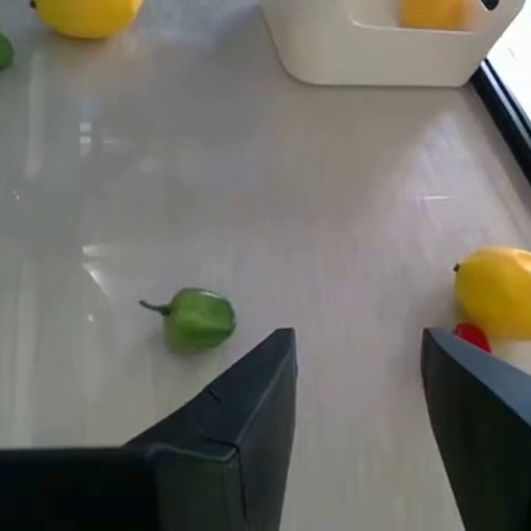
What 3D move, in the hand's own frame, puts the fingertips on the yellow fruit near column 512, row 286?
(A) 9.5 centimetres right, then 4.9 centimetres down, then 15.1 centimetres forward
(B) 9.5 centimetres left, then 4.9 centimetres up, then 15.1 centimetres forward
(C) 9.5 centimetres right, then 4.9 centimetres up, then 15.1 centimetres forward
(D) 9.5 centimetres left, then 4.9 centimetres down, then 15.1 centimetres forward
A
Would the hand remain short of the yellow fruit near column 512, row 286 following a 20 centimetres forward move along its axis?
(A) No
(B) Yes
A
